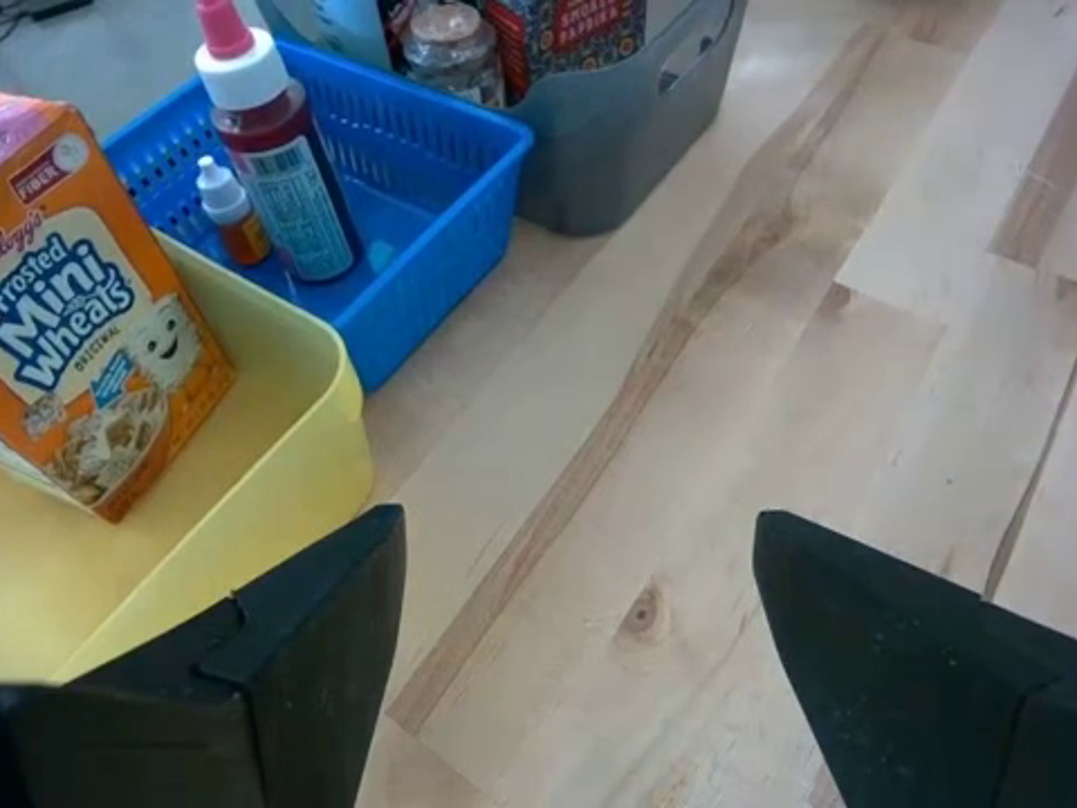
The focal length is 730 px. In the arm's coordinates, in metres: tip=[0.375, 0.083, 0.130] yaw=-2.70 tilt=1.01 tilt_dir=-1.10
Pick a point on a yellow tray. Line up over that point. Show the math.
Yellow tray: pixel (12, 586)
Going straight down, the gripper lands at: (575, 739)
Offset right in the picture: about -0.190 m
Offset up in the picture: about 0.052 m
Picture right, in the arm's axes = (cos(yaw), sin(yaw)) = (cos(-2.70), sin(-2.70)) = (-0.904, -0.427)
Picture up, in the arm's axes = (-sin(yaw), cos(yaw)) = (0.427, -0.904)
Move = offset right * picture right + offset up * picture up = -0.190 * (-0.904, -0.427) + 0.052 * (0.427, -0.904) = (0.194, 0.034) m
Target = tip + move = (0.375, 0.083) + (0.194, 0.034) = (0.569, 0.117) m
Distance to move = sqrt(0.194^2 + 0.034^2) = 0.197 m
Already lined up (within 0.02 m)? 0.197 >= 0.02, so no
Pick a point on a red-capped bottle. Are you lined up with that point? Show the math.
Red-capped bottle: pixel (263, 120)
Going straight down, the gripper lands at: (575, 739)
Offset right in the picture: about -0.098 m
Offset up in the picture: about 0.178 m
Picture right, in the arm's axes = (cos(yaw), sin(yaw)) = (cos(-2.70), sin(-2.70)) = (-0.904, -0.427)
Picture up, in the arm's axes = (-sin(yaw), cos(yaw)) = (0.427, -0.904)
Move = offset right * picture right + offset up * picture up = -0.098 * (-0.904, -0.427) + 0.178 * (0.427, -0.904) = (0.165, -0.119) m
Target = tip + move = (0.375, 0.083) + (0.165, -0.119) = (0.540, -0.036) m
Distance to move = sqrt(0.165^2 + (-0.119)^2) = 0.203 m
Lined up (within 0.02 m)? 0.203 >= 0.02, so no
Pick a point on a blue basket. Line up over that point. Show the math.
Blue basket: pixel (427, 153)
Going straight down, the gripper lands at: (575, 739)
Offset right in the picture: about -0.050 m
Offset up in the picture: about 0.214 m
Picture right, in the arm's axes = (cos(yaw), sin(yaw)) = (cos(-2.70), sin(-2.70)) = (-0.904, -0.427)
Picture up, in the arm's axes = (-sin(yaw), cos(yaw)) = (0.427, -0.904)
Move = offset right * picture right + offset up * picture up = -0.050 * (-0.904, -0.427) + 0.214 * (0.427, -0.904) = (0.137, -0.172) m
Target = tip + move = (0.375, 0.083) + (0.137, -0.172) = (0.512, -0.089) m
Distance to move = sqrt(0.137^2 + (-0.172)^2) = 0.220 m
Already lined up (within 0.02 m)? 0.220 >= 0.02, so no
